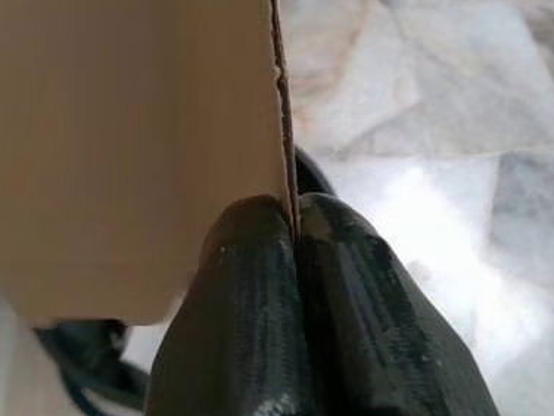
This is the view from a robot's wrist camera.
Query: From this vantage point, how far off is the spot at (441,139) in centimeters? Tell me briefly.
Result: Maybe 91.3 centimeters.
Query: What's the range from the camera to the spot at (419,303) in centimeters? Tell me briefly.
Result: Approximately 6.9 centimeters.
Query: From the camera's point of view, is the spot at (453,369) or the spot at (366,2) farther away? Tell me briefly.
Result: The spot at (366,2) is farther.
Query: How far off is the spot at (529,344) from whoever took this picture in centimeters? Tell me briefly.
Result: I'd estimate 78.7 centimeters.
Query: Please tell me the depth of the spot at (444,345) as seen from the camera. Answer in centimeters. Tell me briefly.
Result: Approximately 6.6 centimeters.
